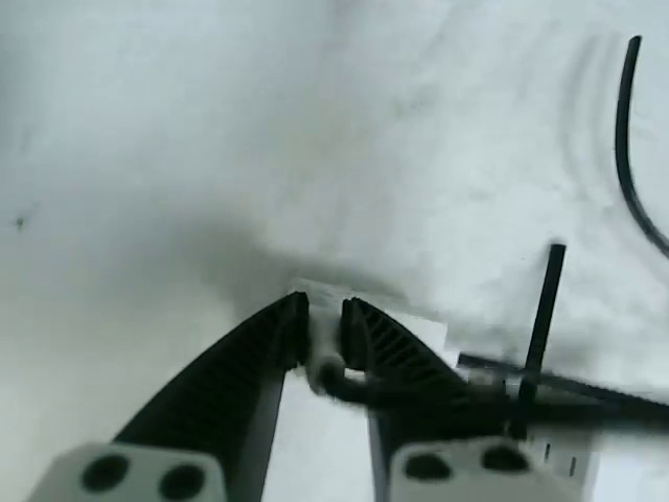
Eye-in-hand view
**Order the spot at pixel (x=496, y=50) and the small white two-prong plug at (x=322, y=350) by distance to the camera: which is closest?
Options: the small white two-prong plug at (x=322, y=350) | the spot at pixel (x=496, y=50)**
the small white two-prong plug at (x=322, y=350)

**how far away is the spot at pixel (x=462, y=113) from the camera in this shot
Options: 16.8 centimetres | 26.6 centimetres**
16.8 centimetres

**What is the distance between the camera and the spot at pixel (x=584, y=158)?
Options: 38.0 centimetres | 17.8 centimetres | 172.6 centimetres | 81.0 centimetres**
17.8 centimetres

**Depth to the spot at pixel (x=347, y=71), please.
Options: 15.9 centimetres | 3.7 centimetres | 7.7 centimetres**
15.9 centimetres

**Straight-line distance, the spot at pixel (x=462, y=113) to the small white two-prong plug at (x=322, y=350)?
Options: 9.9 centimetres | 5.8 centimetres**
9.9 centimetres

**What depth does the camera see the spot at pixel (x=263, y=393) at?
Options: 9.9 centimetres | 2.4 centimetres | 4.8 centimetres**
9.9 centimetres

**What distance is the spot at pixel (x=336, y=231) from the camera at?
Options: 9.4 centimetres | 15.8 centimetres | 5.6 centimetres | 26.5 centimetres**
15.8 centimetres

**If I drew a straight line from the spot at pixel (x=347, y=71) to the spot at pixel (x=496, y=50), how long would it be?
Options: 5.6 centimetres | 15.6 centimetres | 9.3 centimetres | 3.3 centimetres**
5.6 centimetres

